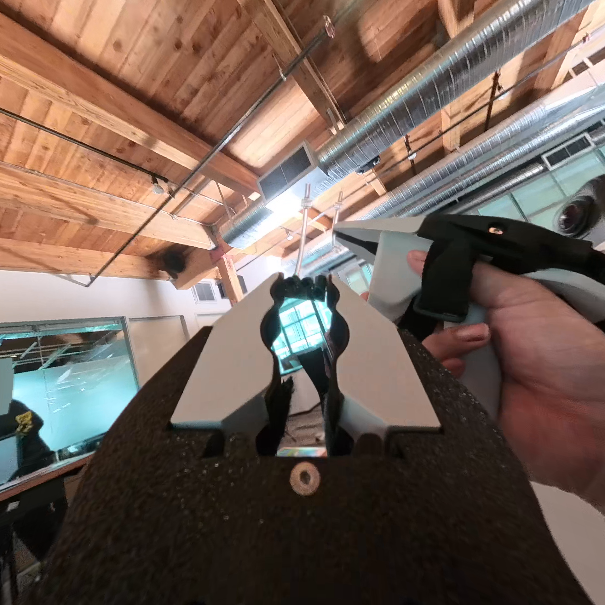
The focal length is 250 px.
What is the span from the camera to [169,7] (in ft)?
5.641

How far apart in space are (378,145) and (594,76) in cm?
335.7

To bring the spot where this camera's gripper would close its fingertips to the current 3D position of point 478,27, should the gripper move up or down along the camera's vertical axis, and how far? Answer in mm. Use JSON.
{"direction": "up", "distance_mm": 2043}

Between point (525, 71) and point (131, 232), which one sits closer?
point (131, 232)

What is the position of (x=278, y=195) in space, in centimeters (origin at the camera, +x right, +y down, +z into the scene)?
(-25.4, -111.2, 263.9)

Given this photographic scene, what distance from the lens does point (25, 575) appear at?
225.8 centimetres

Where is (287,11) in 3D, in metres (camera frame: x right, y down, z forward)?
(-0.115, -2.240, 1.954)

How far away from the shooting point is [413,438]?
6.1cm

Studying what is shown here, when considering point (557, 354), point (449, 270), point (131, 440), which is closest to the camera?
point (131, 440)

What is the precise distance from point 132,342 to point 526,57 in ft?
21.295

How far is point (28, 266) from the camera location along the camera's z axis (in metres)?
3.091

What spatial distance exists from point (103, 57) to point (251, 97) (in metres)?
1.155

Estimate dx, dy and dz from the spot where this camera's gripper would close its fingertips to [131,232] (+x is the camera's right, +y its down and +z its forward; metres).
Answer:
(-2.076, -0.838, 2.924)

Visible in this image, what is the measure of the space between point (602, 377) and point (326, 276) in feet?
0.390

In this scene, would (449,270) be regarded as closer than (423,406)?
No

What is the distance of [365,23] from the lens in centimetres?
222.4

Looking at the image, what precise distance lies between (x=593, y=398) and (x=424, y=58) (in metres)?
3.885

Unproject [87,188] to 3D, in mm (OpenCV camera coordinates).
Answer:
(-2342, -1237, 2764)

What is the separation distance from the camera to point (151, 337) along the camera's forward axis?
4.107m

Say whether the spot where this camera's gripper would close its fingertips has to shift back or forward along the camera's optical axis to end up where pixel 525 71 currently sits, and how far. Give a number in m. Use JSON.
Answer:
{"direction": "forward", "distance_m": 3.266}

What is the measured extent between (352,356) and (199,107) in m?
3.125

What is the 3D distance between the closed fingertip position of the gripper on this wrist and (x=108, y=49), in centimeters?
279.9

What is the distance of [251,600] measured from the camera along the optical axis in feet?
0.120

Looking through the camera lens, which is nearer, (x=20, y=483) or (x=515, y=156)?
(x=20, y=483)

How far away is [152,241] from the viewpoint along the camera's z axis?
4.019m

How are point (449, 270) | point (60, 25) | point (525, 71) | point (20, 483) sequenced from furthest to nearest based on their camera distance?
point (525, 71), point (60, 25), point (20, 483), point (449, 270)

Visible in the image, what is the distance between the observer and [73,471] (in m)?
1.319
